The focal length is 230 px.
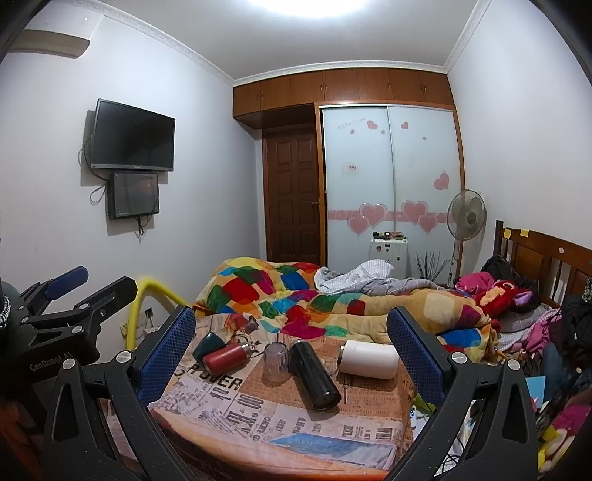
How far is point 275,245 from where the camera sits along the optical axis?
3.30m

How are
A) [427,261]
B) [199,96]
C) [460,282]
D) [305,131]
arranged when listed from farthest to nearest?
[305,131] → [427,261] → [199,96] → [460,282]

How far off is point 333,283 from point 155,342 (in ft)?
4.01

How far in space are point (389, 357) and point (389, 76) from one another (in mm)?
2640

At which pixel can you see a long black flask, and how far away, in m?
(313, 374), 0.434 m

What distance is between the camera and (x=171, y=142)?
1.48 m

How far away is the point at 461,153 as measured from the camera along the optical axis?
5.723 feet

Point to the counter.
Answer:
[296, 467]

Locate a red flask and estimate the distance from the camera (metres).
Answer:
(224, 357), 0.519 metres

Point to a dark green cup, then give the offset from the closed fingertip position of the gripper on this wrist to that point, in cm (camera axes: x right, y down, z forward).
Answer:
(207,345), offset (-21.9, 23.5, 41.8)

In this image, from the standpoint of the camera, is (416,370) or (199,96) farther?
(199,96)

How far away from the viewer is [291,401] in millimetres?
419

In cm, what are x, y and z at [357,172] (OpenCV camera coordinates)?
(70.8, -74.3, 219.8)

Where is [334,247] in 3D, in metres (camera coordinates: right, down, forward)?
(0.490, 0.029, 2.413)

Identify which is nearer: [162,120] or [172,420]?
[172,420]

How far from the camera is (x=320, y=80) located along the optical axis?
2.05 m

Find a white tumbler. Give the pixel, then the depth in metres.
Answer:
(367, 359), 0.444 metres

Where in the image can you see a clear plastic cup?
(275, 363)

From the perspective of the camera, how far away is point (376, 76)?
1.85 meters

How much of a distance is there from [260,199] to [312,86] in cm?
172.4

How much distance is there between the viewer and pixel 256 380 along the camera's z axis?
48.9 cm

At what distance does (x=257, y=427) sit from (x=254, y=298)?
0.70 meters

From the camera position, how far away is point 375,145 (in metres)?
2.08
